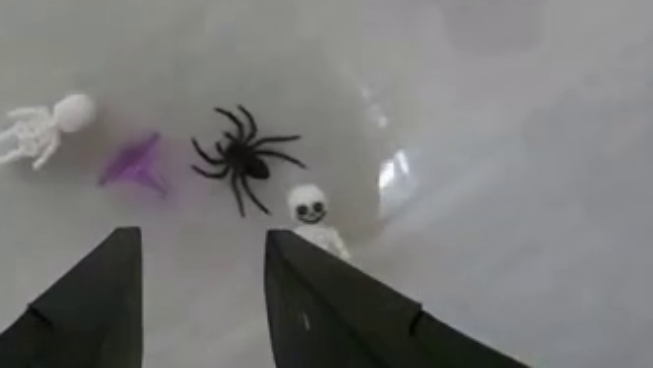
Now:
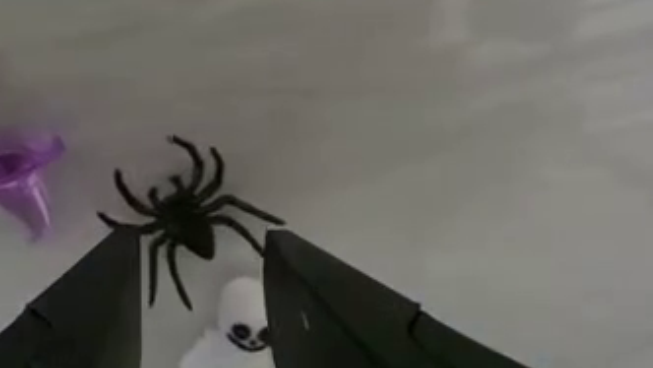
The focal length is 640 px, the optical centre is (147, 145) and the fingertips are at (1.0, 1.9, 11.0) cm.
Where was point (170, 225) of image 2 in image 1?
[236, 164]
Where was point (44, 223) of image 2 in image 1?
[161, 186]
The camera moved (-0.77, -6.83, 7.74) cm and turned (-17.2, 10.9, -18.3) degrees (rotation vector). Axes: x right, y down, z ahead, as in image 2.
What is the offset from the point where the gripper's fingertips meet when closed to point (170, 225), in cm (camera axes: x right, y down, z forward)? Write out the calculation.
In image 1: (236, 164)
Lens distortion: small
Without the rotation = (236, 164) rotated by (17.2, -10.9, 18.3) degrees = (136, -21)
Disparity in y = -21 − 225 = -246 px
Pixels from centre = -21 − 145 = -166 px
Depth = (focal length × move down − pixels from centre × move ahead) ÷ disparity = (640 × (-6.83) − (-166) × 7.74) ÷ (-246) = (-4371.2 − (-1284.84)) ÷ (-246) = -3086.36 ÷ (-246) = 12.5 cm
Right of the camera = (x − centre x) × depth ÷ focal length = (170 − 147) × 12.5 ÷ 640 = 0.4 cm
Down from the camera = (y − centre y) × depth ÷ focal length = (225 − 145) × 12.5 ÷ 640 = 1.6 cm
Offset = (right, down, depth) − fingertips = (0.4, 1.6, 12.5) − (1.0, 1.9, 11.0) = (-0.6, -0.3, 1.5) cm
Between the fingers? no
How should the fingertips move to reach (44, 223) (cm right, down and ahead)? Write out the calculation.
In image 1: (161, 186)
Lens distortion: small
Without the rotation = (161, 186) rotated by (17.2, -10.9, 18.3) degrees = (56, -25)
Disparity in y = -25 − 223 = -248 px
Pixels from centre = -25 − 145 = -170 px
Depth = (focal length × move down − pixels from centre × move ahead) ÷ disparity = (640 × (-6.83) − (-170) × 7.74) ÷ (-248) = (-4371.2 − (-1315.8)) ÷ (-248) = -3055.4 ÷ (-248) = 12.3 cm
Right of the camera = (x − centre x) × depth ÷ focal length = (44 − 147) × 12.3 ÷ 640 = -2.0 cm
Down from the camera = (y − centre y) × depth ÷ focal length = (223 − 145) × 12.3 ÷ 640 = 1.5 cm
Offset = (right, down, depth) − fingertips = (-2.0, 1.5, 12.3) − (1.0, 1.9, 11.0) = (-3.0, -0.4, 1.3) cm
Between the fingers? maybe
